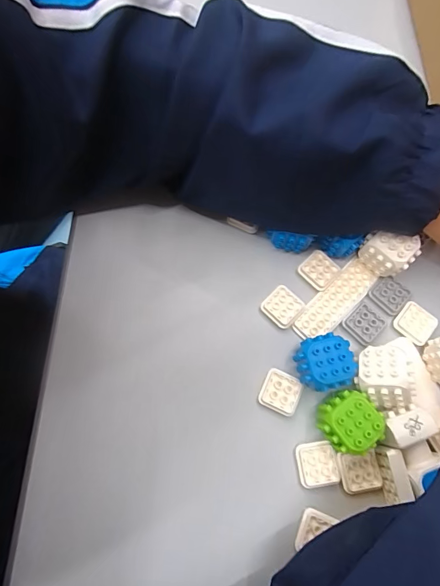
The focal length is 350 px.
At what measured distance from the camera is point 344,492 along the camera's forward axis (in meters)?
0.245

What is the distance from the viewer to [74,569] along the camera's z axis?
0.234 m

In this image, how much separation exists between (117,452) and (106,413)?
2.8 centimetres

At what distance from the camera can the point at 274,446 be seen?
25.5 cm

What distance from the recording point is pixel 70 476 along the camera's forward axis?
246 mm

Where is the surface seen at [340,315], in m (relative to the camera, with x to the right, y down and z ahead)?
(0.095, 0.018, 0.279)

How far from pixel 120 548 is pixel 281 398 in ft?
0.479

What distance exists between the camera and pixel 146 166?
0.252 meters

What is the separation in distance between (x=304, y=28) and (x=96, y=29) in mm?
125

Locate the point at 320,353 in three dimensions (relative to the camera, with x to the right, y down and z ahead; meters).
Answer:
(0.068, 0.041, 0.240)

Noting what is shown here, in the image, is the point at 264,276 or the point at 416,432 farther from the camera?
the point at 264,276

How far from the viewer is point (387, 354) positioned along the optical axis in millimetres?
240

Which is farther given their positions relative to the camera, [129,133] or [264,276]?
[264,276]

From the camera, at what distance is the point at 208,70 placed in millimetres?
199

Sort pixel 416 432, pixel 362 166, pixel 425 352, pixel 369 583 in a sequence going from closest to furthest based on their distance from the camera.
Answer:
1. pixel 369 583
2. pixel 362 166
3. pixel 416 432
4. pixel 425 352

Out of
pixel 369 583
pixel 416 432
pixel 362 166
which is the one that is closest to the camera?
pixel 369 583

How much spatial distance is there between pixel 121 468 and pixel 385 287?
0.240 meters

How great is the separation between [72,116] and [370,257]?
22.6cm

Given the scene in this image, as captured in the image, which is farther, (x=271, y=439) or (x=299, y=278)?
(x=299, y=278)

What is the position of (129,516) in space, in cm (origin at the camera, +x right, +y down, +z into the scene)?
(-6.1, 15.1, 24.3)

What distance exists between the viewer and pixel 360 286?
286mm

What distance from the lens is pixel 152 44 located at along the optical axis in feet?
0.641

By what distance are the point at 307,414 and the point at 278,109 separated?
0.207 metres
